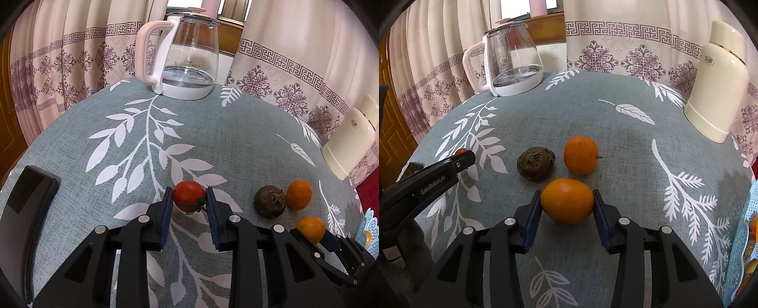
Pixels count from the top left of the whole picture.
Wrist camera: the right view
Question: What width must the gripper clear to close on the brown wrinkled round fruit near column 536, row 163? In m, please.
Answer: Around 0.041m

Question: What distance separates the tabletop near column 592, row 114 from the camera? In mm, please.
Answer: Around 225mm

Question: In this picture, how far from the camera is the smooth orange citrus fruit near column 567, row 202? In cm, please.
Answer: Around 9.4cm

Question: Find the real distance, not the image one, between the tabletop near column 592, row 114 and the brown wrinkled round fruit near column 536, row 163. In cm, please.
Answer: Around 13.1cm

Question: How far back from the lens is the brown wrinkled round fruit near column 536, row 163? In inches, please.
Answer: Around 5.7in

